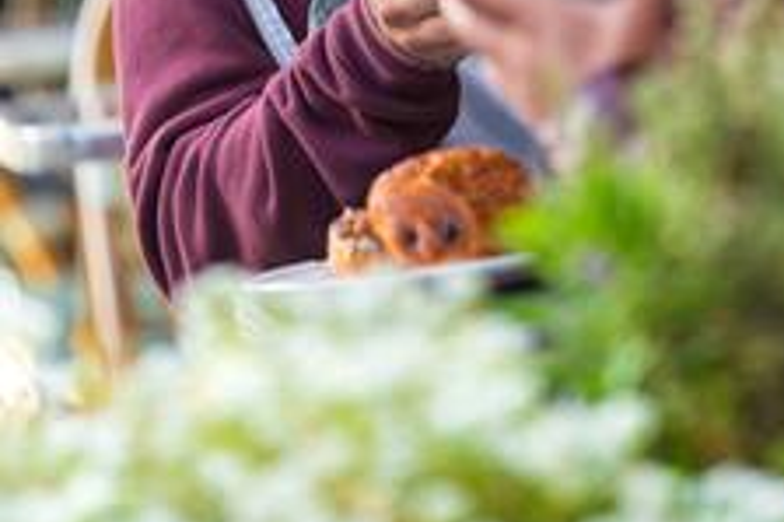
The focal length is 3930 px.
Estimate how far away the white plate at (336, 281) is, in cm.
211.9
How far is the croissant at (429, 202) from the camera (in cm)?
220.3
